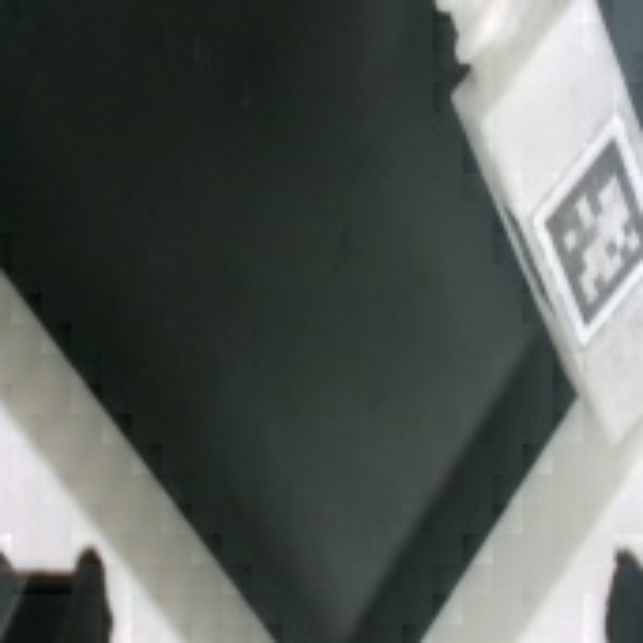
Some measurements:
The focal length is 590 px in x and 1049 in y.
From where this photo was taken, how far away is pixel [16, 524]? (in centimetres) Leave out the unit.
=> 15.6
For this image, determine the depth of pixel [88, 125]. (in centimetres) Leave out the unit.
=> 16.4
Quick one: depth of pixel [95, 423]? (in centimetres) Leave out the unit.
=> 17.1
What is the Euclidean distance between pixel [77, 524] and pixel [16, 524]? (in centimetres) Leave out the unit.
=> 1.5
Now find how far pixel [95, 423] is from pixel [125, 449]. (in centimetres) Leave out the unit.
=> 1.0
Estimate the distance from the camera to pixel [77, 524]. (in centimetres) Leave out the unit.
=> 15.6
